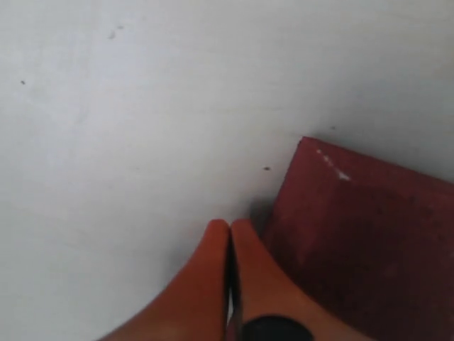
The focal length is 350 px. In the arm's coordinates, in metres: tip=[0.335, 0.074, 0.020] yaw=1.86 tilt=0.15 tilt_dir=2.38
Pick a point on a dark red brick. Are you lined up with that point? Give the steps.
Dark red brick: at (362, 235)
Going straight down, the gripper lands at: (221, 212)
Offset right in the picture ≈ 0.034 m
Offset up in the picture ≈ 0.015 m (measured in the arm's xy plane; from this camera angle, the point appears below the landing spot)
Picture right, in the arm's axes = (cos(yaw), sin(yaw)) = (cos(1.86), sin(1.86)) = (-0.285, 0.958)
Picture up, in the arm's axes = (-sin(yaw), cos(yaw)) = (-0.958, -0.285)
Move = offset right · picture right + offset up · picture up = 0.034 · (-0.285, 0.958) + 0.015 · (-0.958, -0.285) = (-0.024, 0.028) m
New position = tip + move = (0.335, 0.074) + (-0.024, 0.028) = (0.311, 0.102) m
Distance to move = √((-0.024)² + 0.028²) = 0.037 m
Lined up (within 0.02 m)? 0.037 ≥ 0.02, so no
